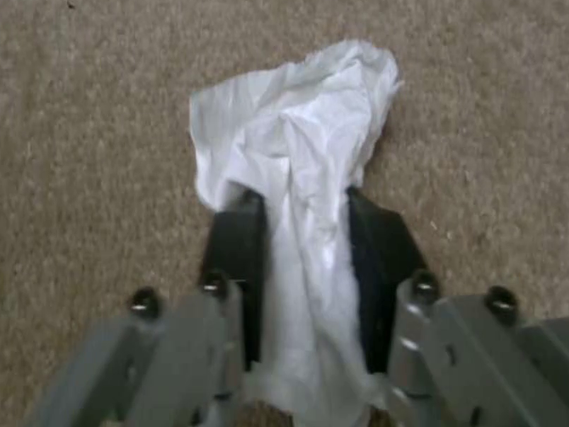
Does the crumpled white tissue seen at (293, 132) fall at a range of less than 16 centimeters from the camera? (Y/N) Y
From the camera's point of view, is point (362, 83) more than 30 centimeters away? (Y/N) N
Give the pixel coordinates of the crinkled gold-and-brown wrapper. I don't see any crinkled gold-and-brown wrapper in this image.
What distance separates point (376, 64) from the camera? approximately 12.2 centimeters
